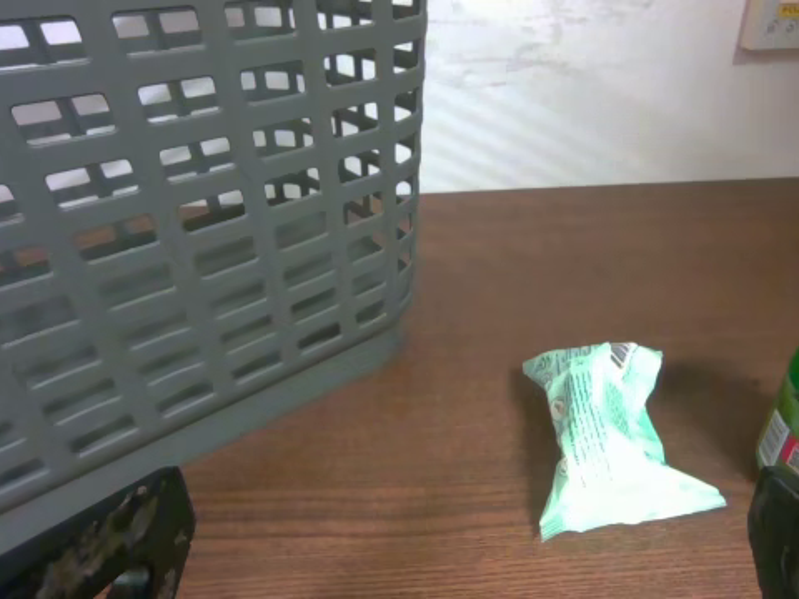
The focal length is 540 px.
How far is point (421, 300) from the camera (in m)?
0.43
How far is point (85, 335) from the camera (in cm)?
22.6
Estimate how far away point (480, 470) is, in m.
0.29
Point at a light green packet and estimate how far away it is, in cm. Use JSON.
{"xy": [618, 488], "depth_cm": 24.5}
